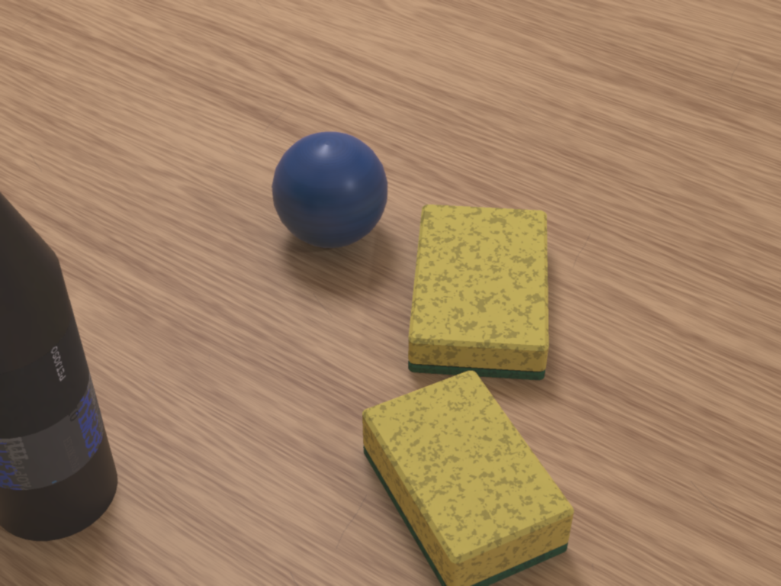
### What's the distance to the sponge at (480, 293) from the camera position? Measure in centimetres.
62.1 centimeters.

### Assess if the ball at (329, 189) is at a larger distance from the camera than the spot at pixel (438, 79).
No.

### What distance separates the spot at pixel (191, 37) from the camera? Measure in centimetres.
85.0 centimeters.

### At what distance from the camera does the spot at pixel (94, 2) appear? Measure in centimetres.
88.5 centimeters.

